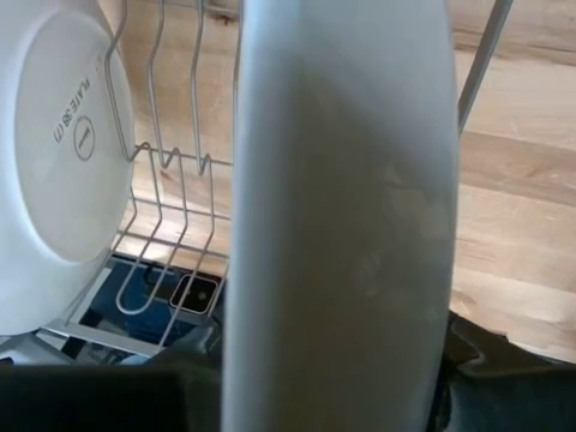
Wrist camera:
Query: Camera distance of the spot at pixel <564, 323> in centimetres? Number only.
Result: 37.5
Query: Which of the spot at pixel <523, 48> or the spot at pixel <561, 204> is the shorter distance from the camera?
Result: spot at pixel <523, 48>
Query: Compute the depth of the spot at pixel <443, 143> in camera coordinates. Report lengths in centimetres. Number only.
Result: 6.4
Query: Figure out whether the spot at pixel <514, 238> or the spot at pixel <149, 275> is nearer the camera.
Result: spot at pixel <514, 238>
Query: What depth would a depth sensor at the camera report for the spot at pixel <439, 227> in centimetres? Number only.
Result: 6.4
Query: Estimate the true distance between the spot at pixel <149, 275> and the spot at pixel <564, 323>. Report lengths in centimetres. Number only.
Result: 44.5
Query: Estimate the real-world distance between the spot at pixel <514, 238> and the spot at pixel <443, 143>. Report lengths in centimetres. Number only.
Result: 31.0
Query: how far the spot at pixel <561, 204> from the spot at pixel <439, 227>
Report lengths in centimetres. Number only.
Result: 29.6
